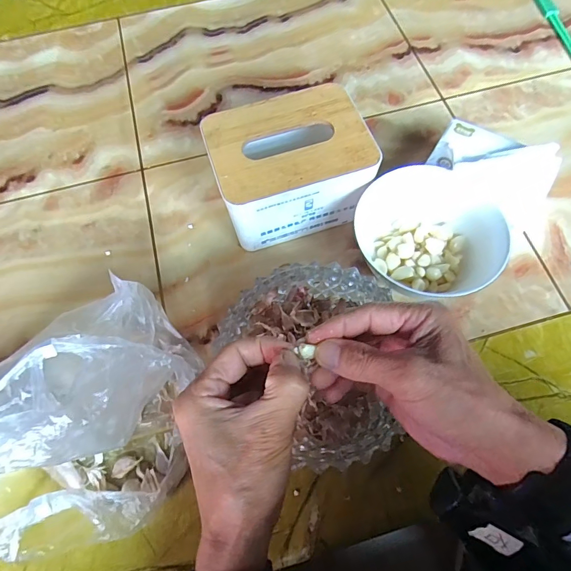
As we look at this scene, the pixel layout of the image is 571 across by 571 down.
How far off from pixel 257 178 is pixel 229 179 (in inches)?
1.04

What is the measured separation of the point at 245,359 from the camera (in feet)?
0.861

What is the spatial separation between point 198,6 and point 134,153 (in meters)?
0.307

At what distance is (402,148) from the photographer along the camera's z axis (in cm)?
50.1

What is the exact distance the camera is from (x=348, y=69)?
560 millimetres

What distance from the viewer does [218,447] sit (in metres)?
0.229

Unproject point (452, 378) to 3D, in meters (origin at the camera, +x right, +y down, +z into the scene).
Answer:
(0.097, 0.054, 0.228)

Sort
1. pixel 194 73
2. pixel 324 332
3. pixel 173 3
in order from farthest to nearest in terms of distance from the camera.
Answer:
pixel 173 3 > pixel 194 73 > pixel 324 332

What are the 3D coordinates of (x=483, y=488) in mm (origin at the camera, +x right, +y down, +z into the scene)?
(130, 133, 259)

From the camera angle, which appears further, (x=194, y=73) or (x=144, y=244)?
(x=194, y=73)

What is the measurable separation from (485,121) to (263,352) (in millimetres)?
451

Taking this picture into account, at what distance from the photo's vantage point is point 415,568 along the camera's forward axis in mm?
659

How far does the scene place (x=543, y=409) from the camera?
14.40 inches

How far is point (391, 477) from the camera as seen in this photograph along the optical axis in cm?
34.7

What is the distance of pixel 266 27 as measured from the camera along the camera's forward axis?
608mm

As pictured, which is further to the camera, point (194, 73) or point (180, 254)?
point (194, 73)

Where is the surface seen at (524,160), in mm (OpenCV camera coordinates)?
(236, -123, 389)

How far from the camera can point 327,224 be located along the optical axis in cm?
44.5

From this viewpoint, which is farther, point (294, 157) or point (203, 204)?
point (203, 204)

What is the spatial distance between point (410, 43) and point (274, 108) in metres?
0.317

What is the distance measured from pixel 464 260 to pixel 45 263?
456mm

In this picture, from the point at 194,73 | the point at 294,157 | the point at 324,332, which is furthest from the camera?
the point at 194,73

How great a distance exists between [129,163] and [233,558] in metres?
0.453
